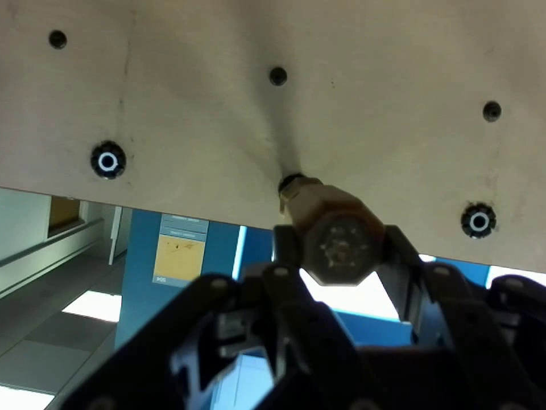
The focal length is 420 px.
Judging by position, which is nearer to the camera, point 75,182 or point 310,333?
point 310,333

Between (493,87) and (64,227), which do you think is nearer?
(493,87)

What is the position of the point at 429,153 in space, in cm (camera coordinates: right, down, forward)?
(12.1, -4.0, 32.9)

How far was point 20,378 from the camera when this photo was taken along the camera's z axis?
2.522m

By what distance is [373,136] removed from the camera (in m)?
0.324

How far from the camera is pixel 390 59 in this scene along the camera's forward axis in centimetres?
31.7

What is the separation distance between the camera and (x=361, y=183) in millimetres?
330

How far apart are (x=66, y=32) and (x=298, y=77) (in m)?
0.177

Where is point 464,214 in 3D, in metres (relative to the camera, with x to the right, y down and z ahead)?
(0.153, 0.007, 0.339)

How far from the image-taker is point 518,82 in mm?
324

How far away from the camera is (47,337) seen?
298.4cm

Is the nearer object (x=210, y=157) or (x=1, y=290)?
(x=210, y=157)

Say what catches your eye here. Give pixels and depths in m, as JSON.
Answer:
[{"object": "handle", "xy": [343, 250], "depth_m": 0.157}]

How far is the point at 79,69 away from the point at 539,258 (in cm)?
39.3

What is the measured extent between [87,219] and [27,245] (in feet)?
3.738

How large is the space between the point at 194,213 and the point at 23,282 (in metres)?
3.937

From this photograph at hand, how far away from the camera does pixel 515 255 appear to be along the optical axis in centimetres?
34.8

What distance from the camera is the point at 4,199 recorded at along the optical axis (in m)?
3.064
